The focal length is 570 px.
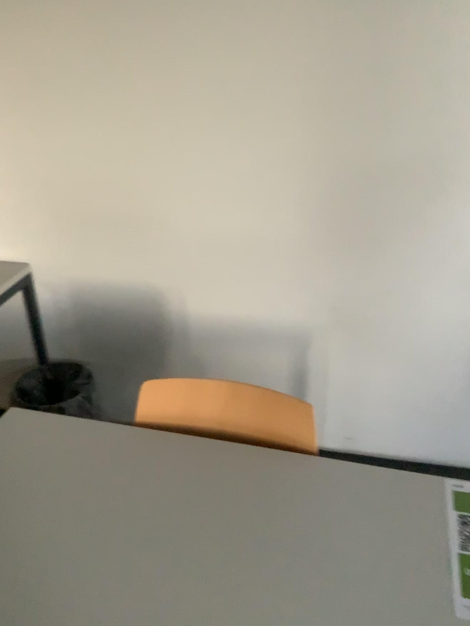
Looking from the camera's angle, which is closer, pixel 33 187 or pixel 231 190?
pixel 231 190

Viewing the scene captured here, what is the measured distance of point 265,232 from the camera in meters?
1.90

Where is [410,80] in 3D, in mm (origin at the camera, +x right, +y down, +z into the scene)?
(490, -651, 1596)

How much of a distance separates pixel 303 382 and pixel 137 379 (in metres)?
0.66

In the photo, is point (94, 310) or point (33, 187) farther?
point (94, 310)

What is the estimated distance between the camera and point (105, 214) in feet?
6.54

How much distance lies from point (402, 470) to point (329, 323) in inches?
32.9

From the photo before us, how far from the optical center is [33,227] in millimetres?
2084

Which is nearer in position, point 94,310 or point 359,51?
point 359,51

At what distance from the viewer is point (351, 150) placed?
1.72 meters

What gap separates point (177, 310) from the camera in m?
2.12

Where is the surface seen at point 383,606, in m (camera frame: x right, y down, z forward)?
(0.23, 0.45, 0.89)

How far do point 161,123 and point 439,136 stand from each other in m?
0.84

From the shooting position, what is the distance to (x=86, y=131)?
1865 millimetres

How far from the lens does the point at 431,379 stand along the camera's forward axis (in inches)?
79.8

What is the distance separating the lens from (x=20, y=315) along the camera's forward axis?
7.56ft

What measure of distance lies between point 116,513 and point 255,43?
131 centimetres

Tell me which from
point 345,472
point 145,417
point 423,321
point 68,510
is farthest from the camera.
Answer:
point 423,321

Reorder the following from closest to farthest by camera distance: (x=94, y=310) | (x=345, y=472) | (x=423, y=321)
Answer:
(x=345, y=472), (x=423, y=321), (x=94, y=310)

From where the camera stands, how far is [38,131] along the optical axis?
190 centimetres

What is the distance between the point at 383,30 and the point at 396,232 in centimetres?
59

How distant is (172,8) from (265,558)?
1.47 m

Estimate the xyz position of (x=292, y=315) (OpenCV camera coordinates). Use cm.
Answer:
(20, 1, 202)
